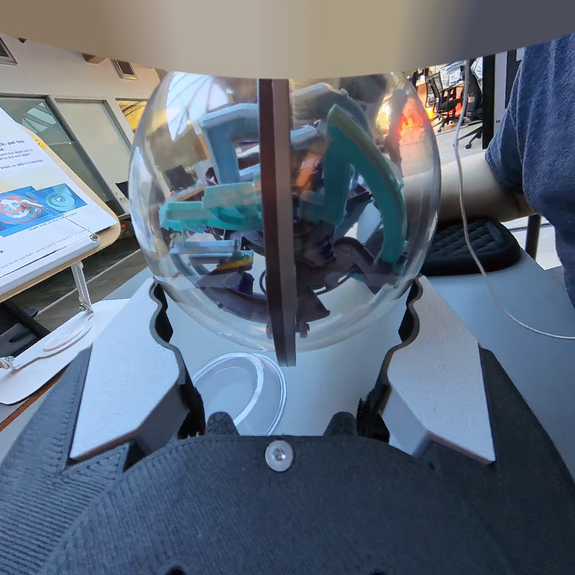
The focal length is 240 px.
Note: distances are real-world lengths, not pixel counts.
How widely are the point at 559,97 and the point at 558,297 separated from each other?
0.529ft

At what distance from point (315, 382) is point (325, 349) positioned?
38mm

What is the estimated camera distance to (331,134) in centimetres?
7.2

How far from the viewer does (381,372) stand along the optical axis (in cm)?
7.2

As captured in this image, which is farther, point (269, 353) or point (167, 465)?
point (269, 353)

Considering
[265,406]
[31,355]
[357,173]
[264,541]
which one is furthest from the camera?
[31,355]

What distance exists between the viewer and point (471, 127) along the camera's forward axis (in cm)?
381.3

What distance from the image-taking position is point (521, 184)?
0.28 meters

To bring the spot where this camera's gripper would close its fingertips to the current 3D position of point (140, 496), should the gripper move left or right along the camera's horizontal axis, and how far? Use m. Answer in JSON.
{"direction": "left", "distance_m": 0.027}

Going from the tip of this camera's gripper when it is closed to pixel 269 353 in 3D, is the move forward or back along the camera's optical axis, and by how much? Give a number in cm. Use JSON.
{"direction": "forward", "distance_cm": 11.3}

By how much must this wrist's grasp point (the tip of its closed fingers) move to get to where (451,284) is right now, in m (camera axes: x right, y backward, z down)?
(0.183, -0.116, 0.011)

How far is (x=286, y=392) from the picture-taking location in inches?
8.60

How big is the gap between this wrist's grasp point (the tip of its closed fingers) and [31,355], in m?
0.52

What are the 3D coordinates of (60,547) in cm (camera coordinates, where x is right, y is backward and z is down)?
(-3.8, -4.0, 4.3)

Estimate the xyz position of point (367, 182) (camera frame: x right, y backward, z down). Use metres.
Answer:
(0.026, -0.078, -0.034)

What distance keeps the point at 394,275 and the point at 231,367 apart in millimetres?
217

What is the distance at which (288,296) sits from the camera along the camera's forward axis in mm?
77

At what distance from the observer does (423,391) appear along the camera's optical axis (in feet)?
0.22

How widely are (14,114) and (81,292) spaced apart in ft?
15.85

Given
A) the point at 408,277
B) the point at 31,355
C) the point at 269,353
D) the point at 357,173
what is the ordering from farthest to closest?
the point at 31,355
the point at 269,353
the point at 408,277
the point at 357,173

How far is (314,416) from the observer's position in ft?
0.63

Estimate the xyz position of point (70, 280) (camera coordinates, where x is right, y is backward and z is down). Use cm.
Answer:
(-374.8, -417.4, -12.2)

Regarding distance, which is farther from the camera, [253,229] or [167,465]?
[253,229]

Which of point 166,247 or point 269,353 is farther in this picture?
point 269,353

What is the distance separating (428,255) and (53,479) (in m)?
0.34

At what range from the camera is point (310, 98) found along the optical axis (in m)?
0.07

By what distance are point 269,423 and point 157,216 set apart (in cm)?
17.9
